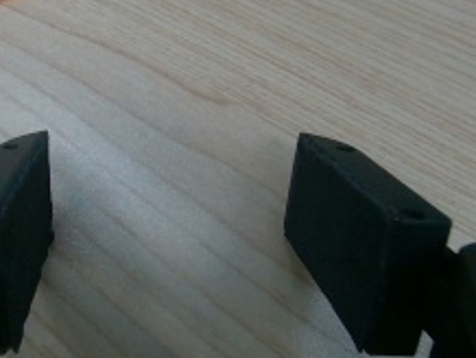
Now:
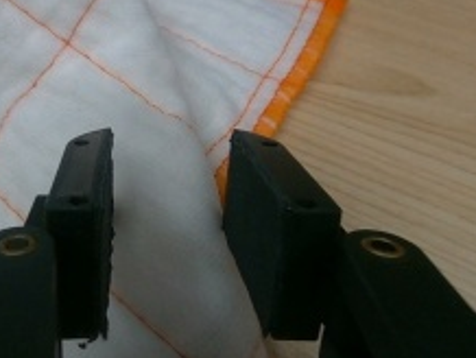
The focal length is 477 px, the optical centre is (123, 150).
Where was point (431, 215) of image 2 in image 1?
[347, 10]
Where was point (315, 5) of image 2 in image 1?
out of view
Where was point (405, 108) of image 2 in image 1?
out of view
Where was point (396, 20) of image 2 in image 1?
out of view
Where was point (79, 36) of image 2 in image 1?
out of view
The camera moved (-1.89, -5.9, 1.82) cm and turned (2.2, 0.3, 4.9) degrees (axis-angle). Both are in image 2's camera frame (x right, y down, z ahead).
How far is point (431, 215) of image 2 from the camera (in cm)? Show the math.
In image 1: (347, 10)
Lens distortion: small
With the camera's turn undone = (347, 10) rotated by (-2.2, -0.3, -4.9) degrees = (330, 12)
Shift in y = 12 - 215 = -203 px
Pixels from centre = 12 - 150 = -138 px
Depth = (focal length * move down - pixels from centre * move ahead) / shift = (477 * (-5.9) - (-138) * 1.82) / (-203) = (-2814.3 - (-251.16)) / (-203) = -2563.14 / (-203) = 12.6 cm
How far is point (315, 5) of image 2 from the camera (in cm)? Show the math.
In image 1: out of view, so can't triangulate
Estimated depth ~ 16.8 cm
